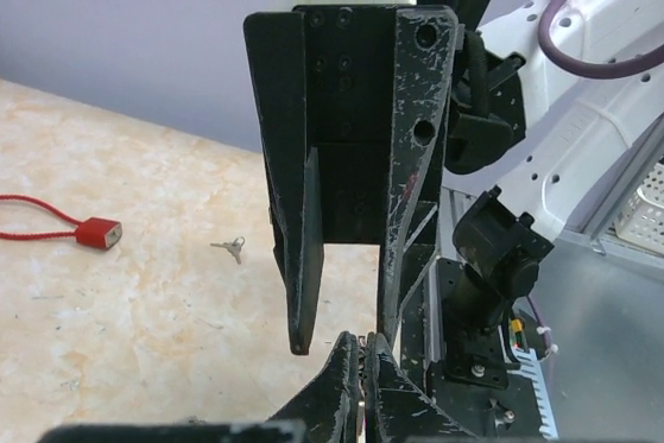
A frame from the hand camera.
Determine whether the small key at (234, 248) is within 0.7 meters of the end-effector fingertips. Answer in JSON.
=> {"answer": true}
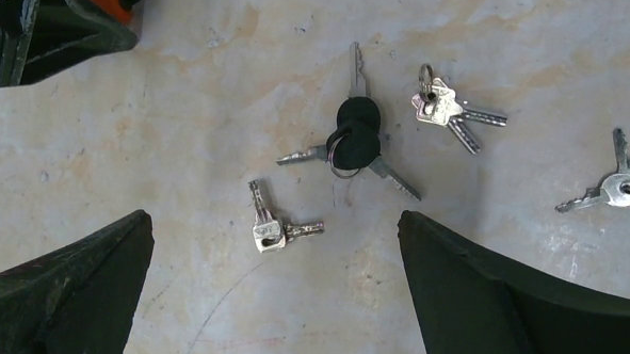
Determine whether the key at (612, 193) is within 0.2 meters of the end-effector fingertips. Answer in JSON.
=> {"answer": true}
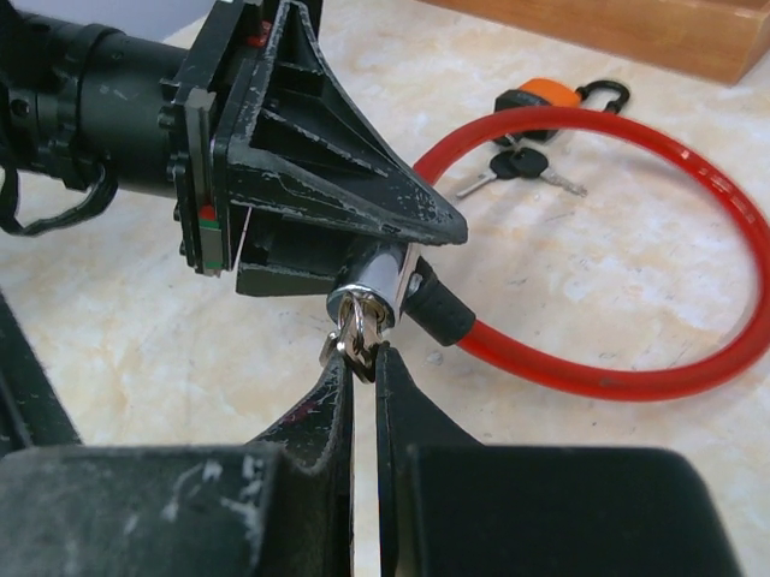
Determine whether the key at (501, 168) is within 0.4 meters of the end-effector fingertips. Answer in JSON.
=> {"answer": true}
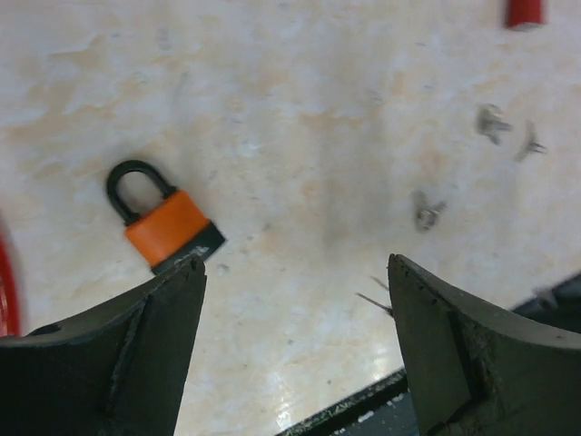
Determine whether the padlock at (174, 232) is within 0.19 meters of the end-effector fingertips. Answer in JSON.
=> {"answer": true}
